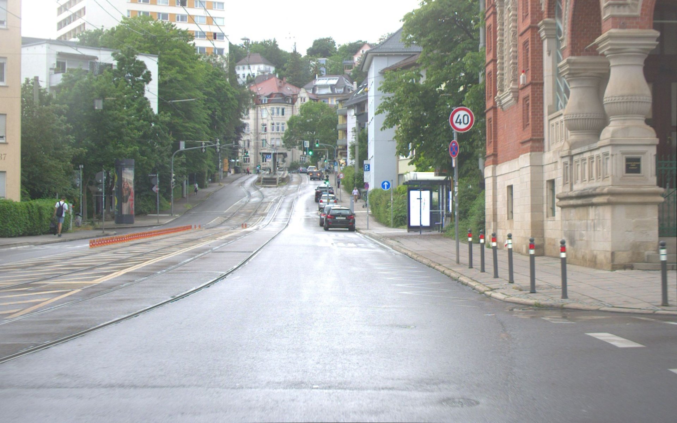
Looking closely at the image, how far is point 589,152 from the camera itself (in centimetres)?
2577

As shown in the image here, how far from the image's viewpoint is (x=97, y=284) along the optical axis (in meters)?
20.8

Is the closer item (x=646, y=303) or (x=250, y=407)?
(x=250, y=407)

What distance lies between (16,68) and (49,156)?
9.27m

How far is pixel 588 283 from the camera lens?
20213 millimetres

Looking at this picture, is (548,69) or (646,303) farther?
(548,69)

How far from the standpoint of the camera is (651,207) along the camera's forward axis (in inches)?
895

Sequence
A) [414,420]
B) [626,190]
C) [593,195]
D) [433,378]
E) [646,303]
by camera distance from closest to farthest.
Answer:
[414,420]
[433,378]
[646,303]
[626,190]
[593,195]

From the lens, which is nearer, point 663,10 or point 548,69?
point 663,10

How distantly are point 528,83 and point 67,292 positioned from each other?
17991mm

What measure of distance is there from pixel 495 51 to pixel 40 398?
37639 mm

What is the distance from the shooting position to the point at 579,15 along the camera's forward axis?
26.5 m

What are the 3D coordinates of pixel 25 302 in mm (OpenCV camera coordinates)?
(-4430, 1348, 17237)

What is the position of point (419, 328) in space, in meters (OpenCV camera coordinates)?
(0.92, 1.33, 13.36)

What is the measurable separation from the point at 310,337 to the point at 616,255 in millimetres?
12137

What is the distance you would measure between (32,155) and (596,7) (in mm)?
38692

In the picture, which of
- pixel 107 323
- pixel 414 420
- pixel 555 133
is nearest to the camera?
pixel 414 420

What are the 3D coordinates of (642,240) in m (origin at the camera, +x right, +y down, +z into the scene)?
(5.76, 0.62, 22.73)

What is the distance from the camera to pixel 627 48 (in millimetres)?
22849

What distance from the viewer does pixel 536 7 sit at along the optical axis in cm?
3217

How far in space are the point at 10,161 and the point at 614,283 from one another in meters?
43.7

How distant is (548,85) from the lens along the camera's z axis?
31.0 m

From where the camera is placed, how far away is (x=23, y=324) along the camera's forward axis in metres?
14.2
